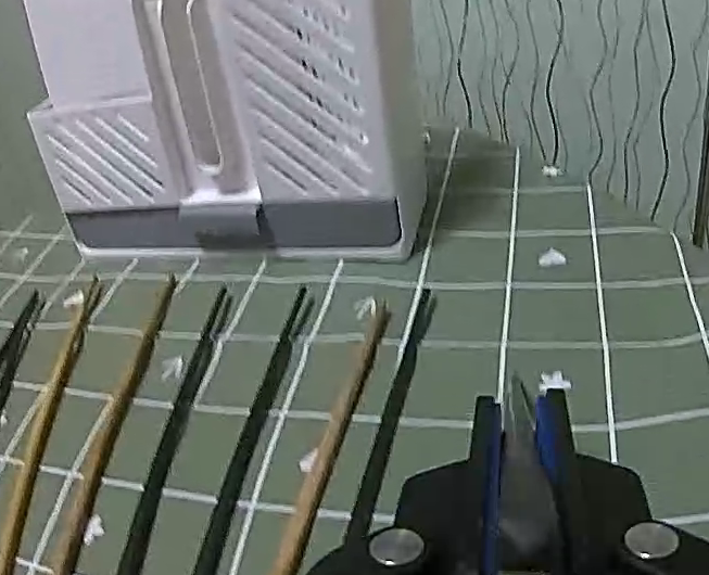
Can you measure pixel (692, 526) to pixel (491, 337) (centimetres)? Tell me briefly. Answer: Measured in 3D, the distance from pixel (692, 526) to pixel (491, 337) is 13.6 cm.
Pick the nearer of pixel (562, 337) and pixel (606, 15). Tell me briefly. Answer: Out of pixel (562, 337) and pixel (606, 15), closest to the camera is pixel (562, 337).
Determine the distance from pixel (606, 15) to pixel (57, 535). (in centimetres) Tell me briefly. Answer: The straight-line distance between pixel (606, 15) and pixel (57, 535) is 59.0 cm.
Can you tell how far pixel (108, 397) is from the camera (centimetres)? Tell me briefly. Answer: Seen from the camera, pixel (108, 397) lies at a depth of 32.8 cm.
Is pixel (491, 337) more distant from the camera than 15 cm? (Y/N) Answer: Y
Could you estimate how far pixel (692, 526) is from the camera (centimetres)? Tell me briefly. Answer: Looking through the camera, pixel (692, 526) is about 21.3 cm away.
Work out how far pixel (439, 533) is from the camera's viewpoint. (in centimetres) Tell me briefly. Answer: Seen from the camera, pixel (439, 533) lies at a depth of 8.2 cm.
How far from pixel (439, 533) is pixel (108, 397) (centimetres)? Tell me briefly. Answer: The actual distance between pixel (108, 397) and pixel (439, 533) is close to 28.5 cm.
